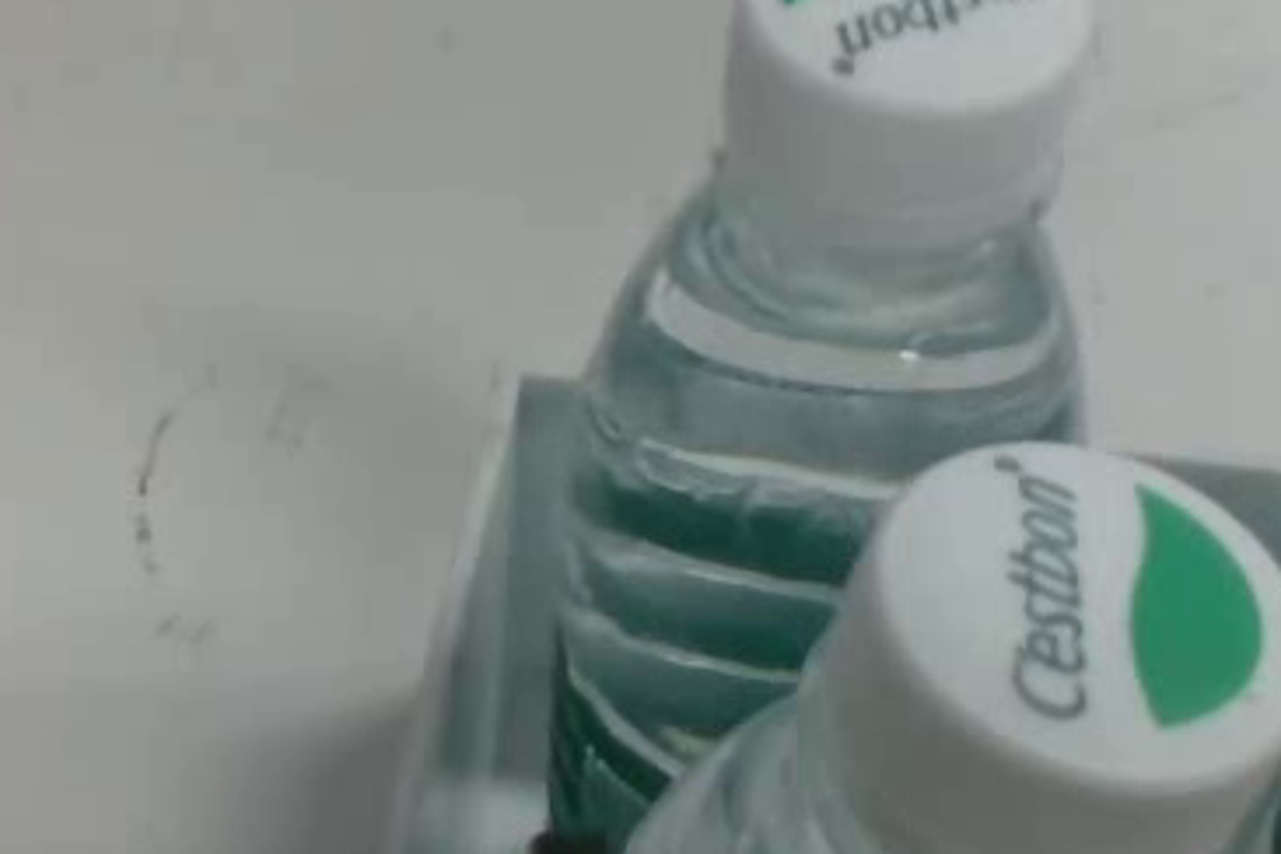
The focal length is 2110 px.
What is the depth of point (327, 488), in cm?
40.2
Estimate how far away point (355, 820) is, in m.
0.356
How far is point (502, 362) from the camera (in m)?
0.423
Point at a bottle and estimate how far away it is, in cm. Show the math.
Pixel: (848, 316)
Endpoints: (603, 340), (1080, 414)
Size in the image = √((1080 − 603)² + (414 − 340)²) = 483 px
Real size ≈ 5.3 cm
Depth = focal length × real size ÷ size in the image = 2110 × 5.3 ÷ 483 = 23.2 cm
